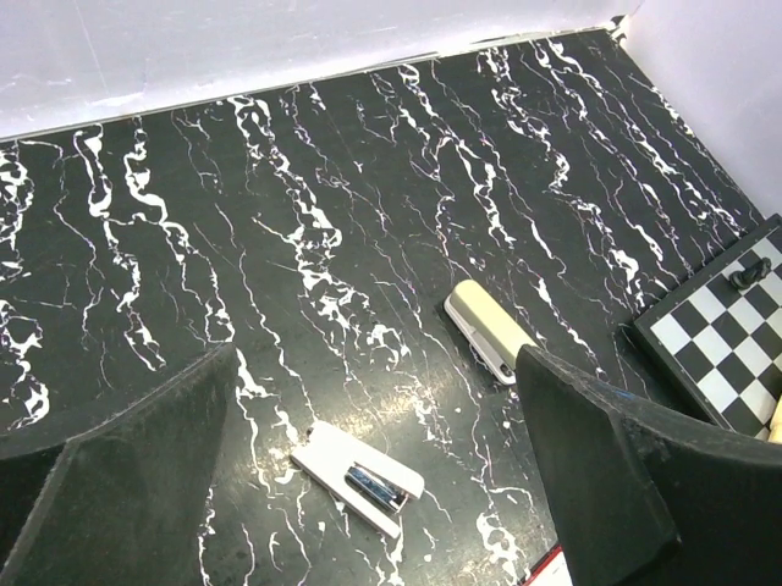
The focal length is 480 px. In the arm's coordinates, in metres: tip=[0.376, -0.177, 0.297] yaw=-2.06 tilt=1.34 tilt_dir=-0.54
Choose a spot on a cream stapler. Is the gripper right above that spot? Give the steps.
Cream stapler: at (493, 332)
Spot straight below the gripper: (303, 461)
Gap right in the image: about 0.159 m
Gap up in the image: about 0.115 m
Image right, in the arm's axes = (cos(yaw), sin(yaw)) = (cos(-2.06), sin(-2.06)) = (-0.470, -0.883)
Image up, in the arm's axes = (-sin(yaw), cos(yaw)) = (0.883, -0.470)
Move = gap right * image right + gap up * image up = 0.159 * (-0.470, -0.883) + 0.115 * (0.883, -0.470) = (0.027, -0.194) m
Target = tip + move = (0.376, -0.177) + (0.027, -0.194) = (0.403, -0.371) m
Distance to move = sqrt(0.027^2 + (-0.194)^2) = 0.196 m
Lined up (within 0.02 m)? 0.196 >= 0.02, so no
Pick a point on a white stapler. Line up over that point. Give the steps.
White stapler: at (359, 475)
Spot straight below the gripper: (303, 461)
Gap right in the image: about 0.045 m
Gap up in the image: about -0.008 m
Image right, in the arm's axes = (cos(yaw), sin(yaw)) = (cos(-2.06), sin(-2.06)) = (-0.470, -0.883)
Image up, in the arm's axes = (-sin(yaw), cos(yaw)) = (0.883, -0.470)
Move = gap right * image right + gap up * image up = 0.045 * (-0.470, -0.883) + (-0.008) * (0.883, -0.470) = (-0.028, -0.036) m
Target = tip + move = (0.376, -0.177) + (-0.028, -0.036) = (0.348, -0.213) m
Distance to move = sqrt((-0.028)^2 + (-0.036)^2) = 0.046 m
Lined up before the move (within 0.02 m)? 0.046 >= 0.02, so no
